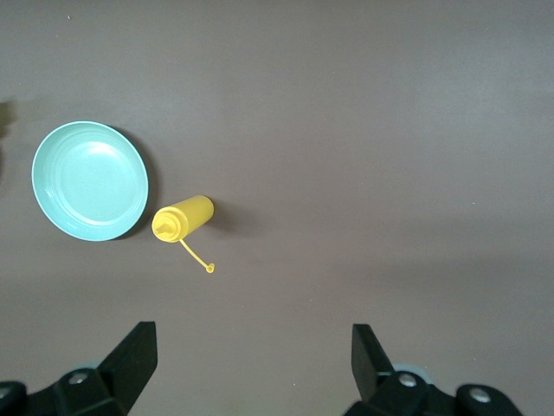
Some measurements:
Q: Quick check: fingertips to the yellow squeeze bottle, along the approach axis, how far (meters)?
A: 0.277 m
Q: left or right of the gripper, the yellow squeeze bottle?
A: Left
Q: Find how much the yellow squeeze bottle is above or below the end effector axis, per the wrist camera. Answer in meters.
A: Up by 0.018 m
